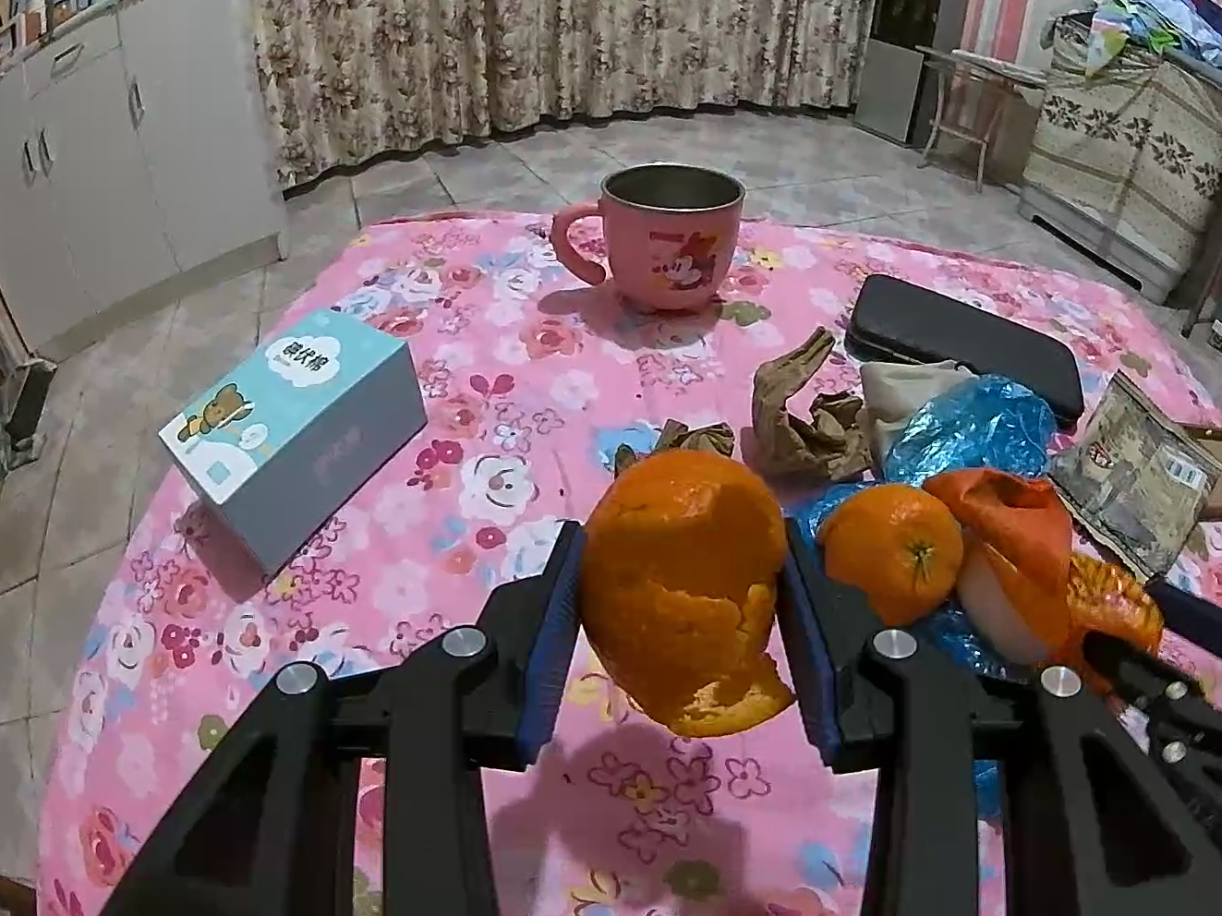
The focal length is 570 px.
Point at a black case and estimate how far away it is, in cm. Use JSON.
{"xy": [905, 323], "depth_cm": 31.4}
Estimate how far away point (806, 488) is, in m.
0.23
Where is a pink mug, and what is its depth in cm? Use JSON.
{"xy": [669, 219], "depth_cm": 27.8}
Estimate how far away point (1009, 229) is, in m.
1.79
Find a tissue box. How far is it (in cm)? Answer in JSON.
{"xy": [284, 436], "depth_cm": 17.7}
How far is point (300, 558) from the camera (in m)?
0.19
